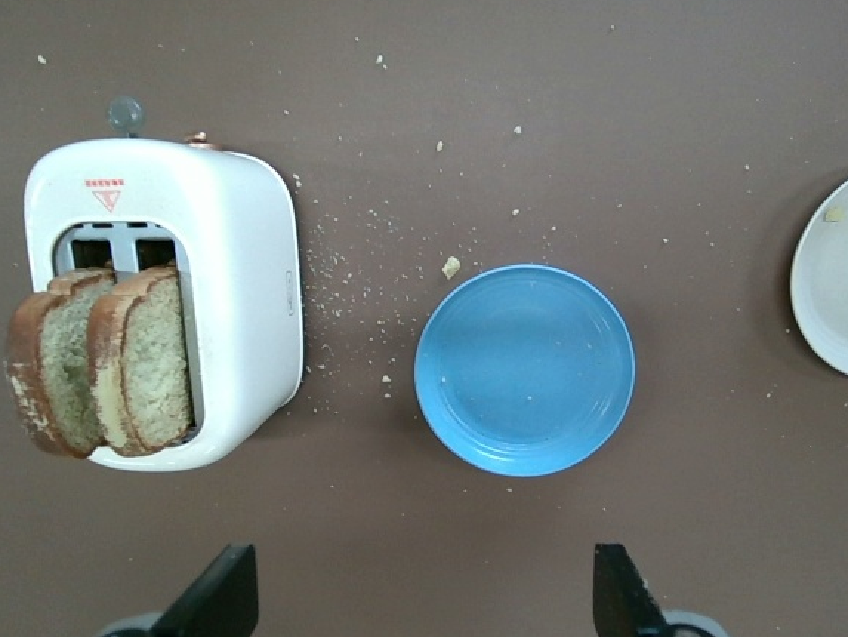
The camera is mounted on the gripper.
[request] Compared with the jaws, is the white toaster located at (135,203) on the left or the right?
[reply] left
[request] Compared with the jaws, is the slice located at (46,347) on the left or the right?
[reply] left
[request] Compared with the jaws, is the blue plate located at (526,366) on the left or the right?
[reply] right
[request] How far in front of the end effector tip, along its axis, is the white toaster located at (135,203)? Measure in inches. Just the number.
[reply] 7.8
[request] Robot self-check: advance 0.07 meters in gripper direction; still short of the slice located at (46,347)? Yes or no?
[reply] yes
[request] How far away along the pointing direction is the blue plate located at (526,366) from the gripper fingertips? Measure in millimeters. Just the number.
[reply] 373
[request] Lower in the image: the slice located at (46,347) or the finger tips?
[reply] the finger tips
